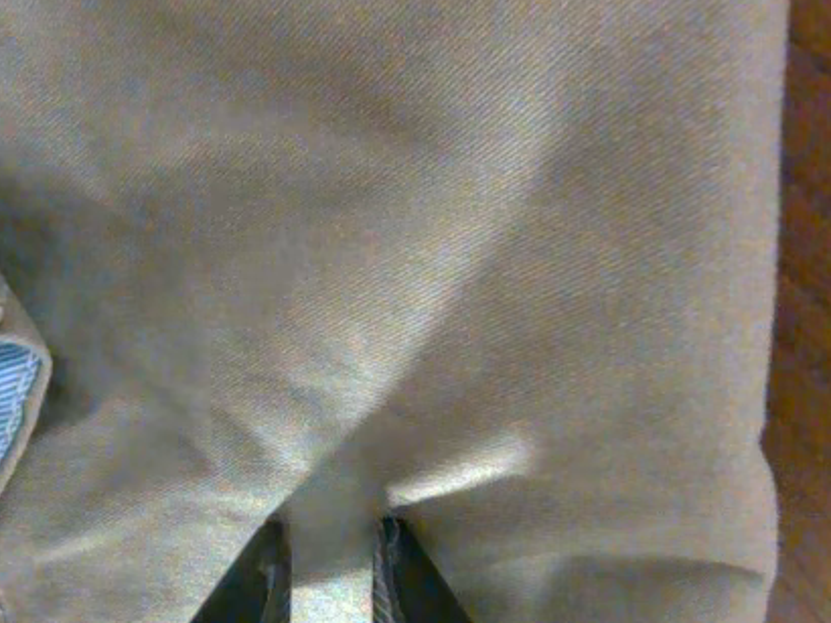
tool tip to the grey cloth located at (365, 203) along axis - 1 cm
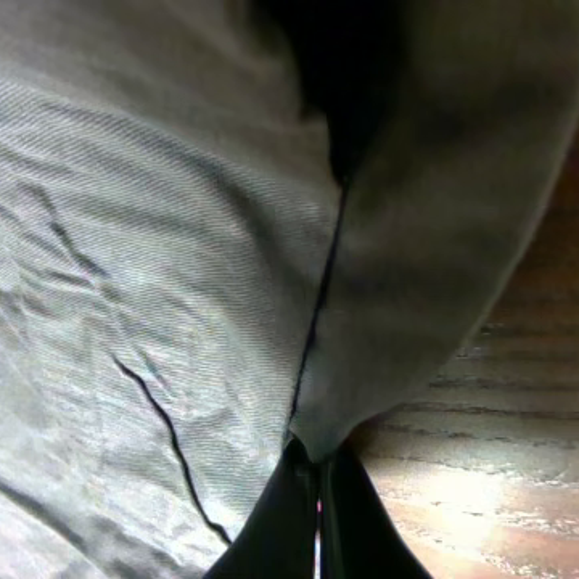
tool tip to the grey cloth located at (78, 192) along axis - 1 cm
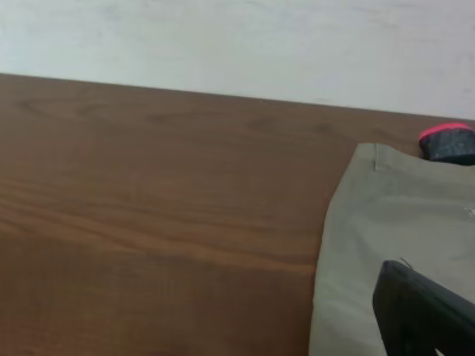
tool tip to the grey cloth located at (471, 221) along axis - 22 cm
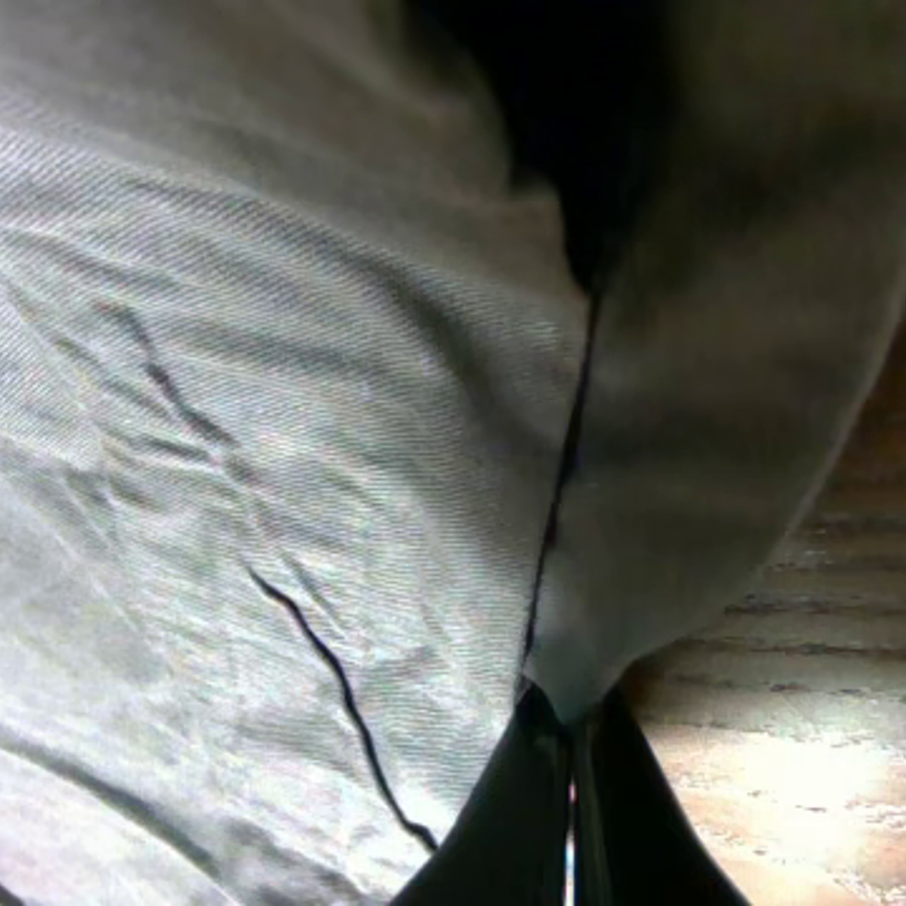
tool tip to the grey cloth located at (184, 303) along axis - 1 cm
